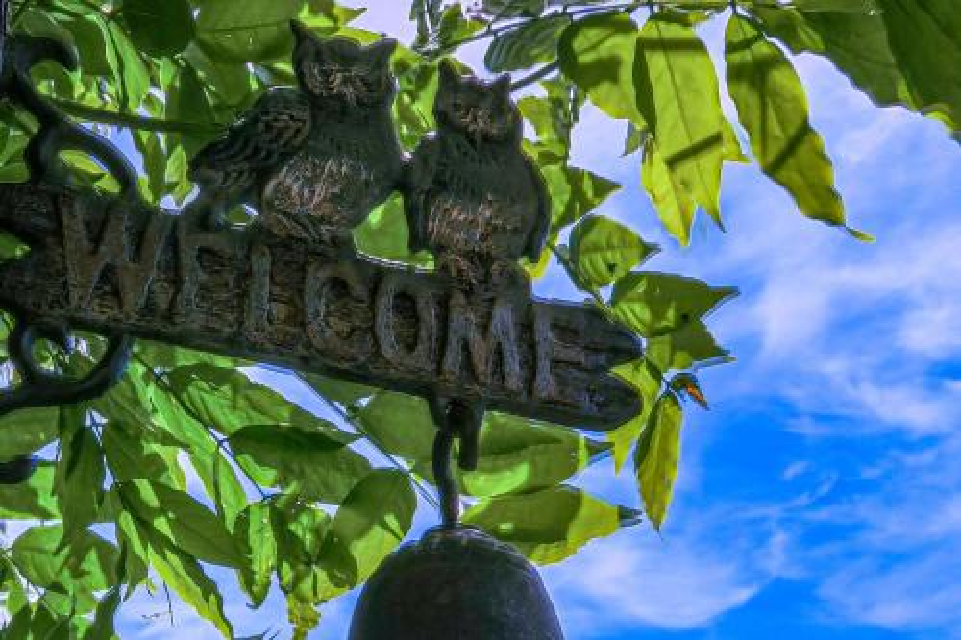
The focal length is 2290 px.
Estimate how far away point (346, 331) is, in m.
0.72
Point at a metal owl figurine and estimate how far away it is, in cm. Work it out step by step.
Pixel: (310, 145)
Edges: (214, 225), (394, 43)
Size in pixels = √((394 − 214)² + (225 − 43)²) = 256 px
Real size ≈ 8.3 cm
Distance = focal length × real size ÷ size in pixels = 2290 × 8.3 ÷ 256 = 74.2 cm
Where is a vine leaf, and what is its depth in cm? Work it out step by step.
Pixel: (781, 122)
Edges: (731, 18), (858, 237)
Size in pixels = √((858 − 731)² + (237 − 18)²) = 253 px
Real size ≈ 8.7 cm
Distance = focal length × real size ÷ size in pixels = 2290 × 8.7 ÷ 253 = 78.7 cm
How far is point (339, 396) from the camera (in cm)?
91.9
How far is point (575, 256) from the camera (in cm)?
89.3
